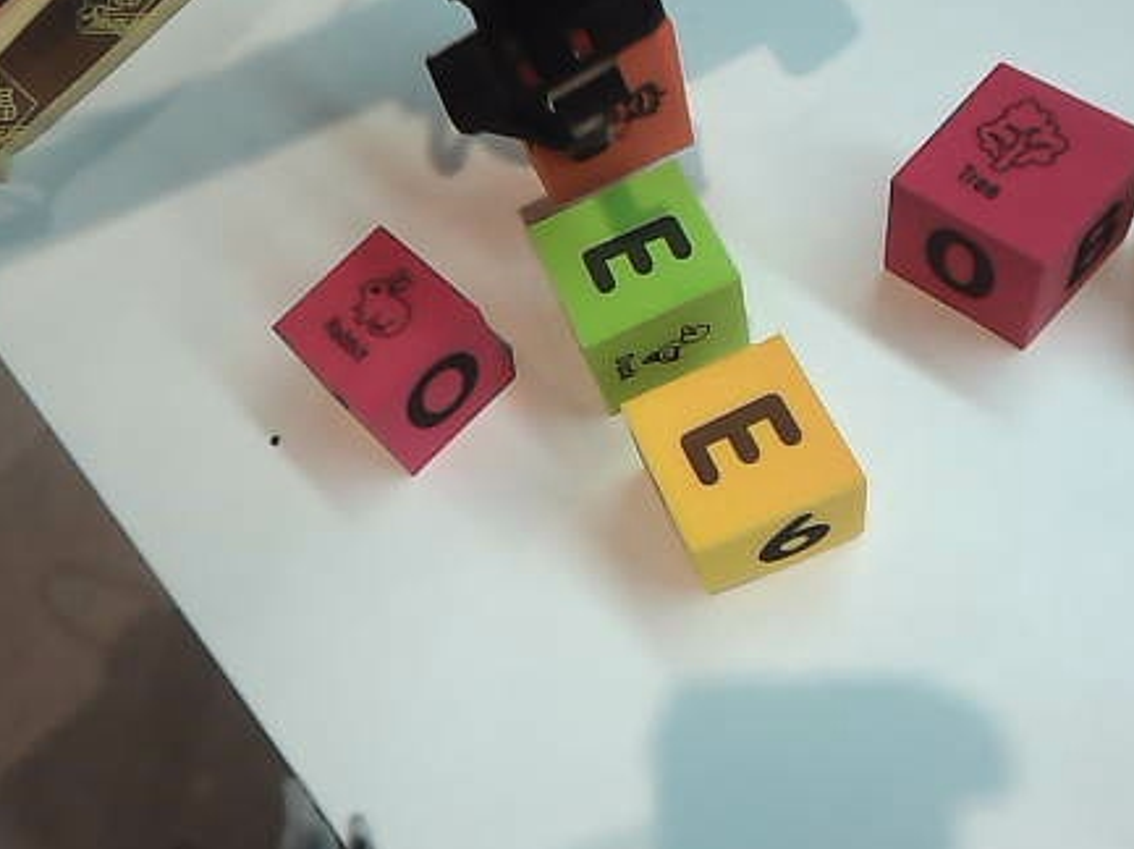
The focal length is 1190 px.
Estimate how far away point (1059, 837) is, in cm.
31.2
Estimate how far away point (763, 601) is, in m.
0.358
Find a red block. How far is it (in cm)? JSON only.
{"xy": [1017, 197], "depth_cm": 33.4}
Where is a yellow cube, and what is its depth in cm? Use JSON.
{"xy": [760, 483], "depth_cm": 32.2}
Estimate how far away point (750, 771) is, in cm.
34.0
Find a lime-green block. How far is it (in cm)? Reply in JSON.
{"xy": [645, 276], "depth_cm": 35.8}
